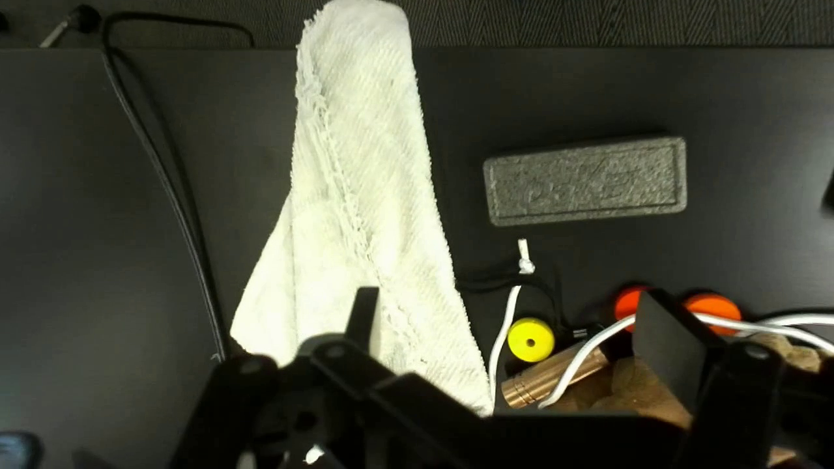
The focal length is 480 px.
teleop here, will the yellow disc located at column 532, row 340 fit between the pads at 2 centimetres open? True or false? false
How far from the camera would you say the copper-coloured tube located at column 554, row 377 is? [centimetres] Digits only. 37.9
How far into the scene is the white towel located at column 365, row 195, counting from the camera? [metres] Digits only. 0.369
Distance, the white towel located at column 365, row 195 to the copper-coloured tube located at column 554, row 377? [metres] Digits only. 0.207
